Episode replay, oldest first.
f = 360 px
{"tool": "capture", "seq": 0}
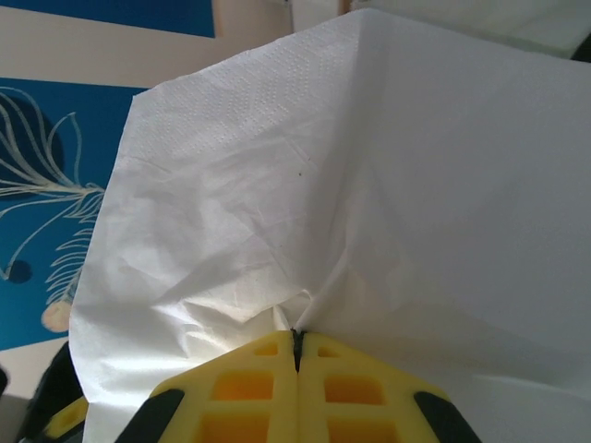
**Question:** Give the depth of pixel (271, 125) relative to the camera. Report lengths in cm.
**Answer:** 12.2

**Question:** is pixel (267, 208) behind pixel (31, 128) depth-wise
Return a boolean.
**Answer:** false

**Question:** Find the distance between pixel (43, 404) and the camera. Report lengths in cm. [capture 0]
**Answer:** 20.5

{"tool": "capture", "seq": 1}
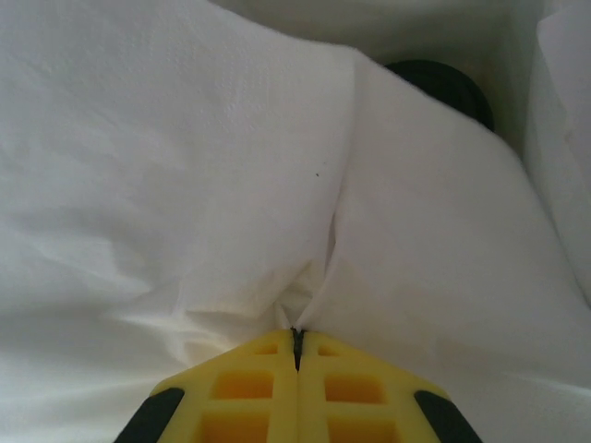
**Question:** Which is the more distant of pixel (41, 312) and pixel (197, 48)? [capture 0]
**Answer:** pixel (197, 48)

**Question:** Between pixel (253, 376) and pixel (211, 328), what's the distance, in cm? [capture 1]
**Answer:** 3.7

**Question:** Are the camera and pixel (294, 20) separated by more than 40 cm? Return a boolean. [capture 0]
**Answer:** true

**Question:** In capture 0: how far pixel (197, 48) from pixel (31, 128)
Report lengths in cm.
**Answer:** 32.1

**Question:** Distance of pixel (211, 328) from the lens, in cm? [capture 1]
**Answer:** 10.4

